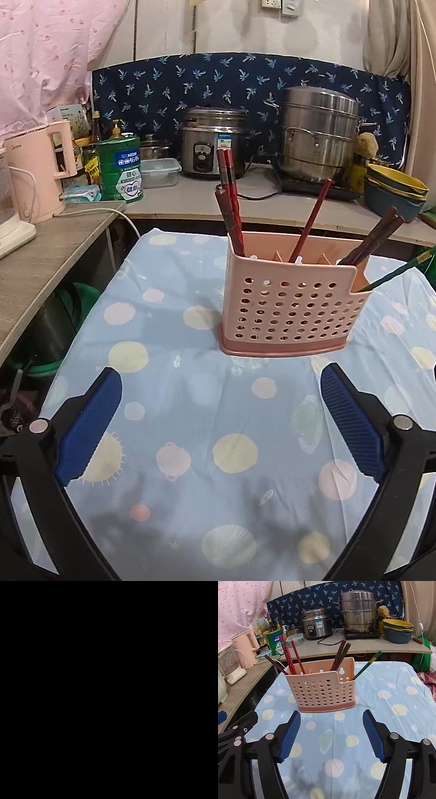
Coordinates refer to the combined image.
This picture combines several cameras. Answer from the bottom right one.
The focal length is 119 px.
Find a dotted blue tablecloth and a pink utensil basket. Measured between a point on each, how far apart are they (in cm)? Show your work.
Dotted blue tablecloth: at (397, 707), depth ≈ 33.4 cm
Pink utensil basket: at (322, 689), depth ≈ 31.2 cm
Gap in the image plane ≈ 24.5 cm
Depth gap = 33.4 − 31.2 = 2.2 cm
Total distance = √(gap in the image plane² + depth gap²) = √(24.5² + 2.2²) = 24.6 cm
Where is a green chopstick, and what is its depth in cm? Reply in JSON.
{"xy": [366, 665], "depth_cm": 26.4}
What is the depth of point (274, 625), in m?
1.063
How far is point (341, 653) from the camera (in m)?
0.249
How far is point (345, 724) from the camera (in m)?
0.320
